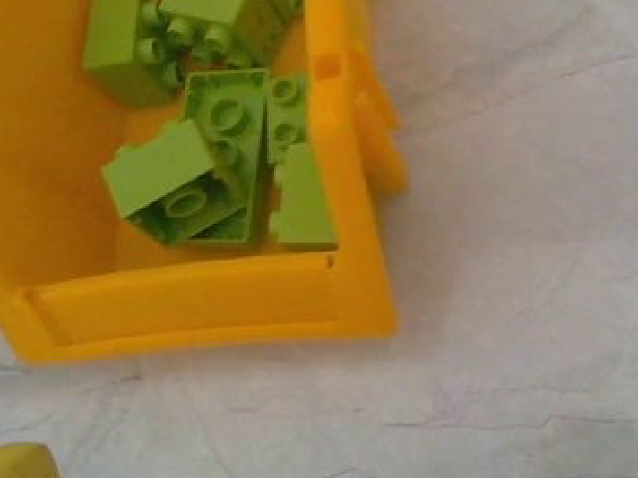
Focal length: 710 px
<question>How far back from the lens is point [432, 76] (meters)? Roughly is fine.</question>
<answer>about 0.24 m</answer>
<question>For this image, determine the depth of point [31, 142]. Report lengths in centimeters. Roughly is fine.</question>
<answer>about 23 cm</answer>
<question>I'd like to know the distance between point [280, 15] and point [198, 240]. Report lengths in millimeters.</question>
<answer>about 90 mm</answer>
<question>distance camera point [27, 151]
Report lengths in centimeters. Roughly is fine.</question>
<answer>about 23 cm</answer>
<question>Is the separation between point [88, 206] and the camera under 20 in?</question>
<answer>yes</answer>
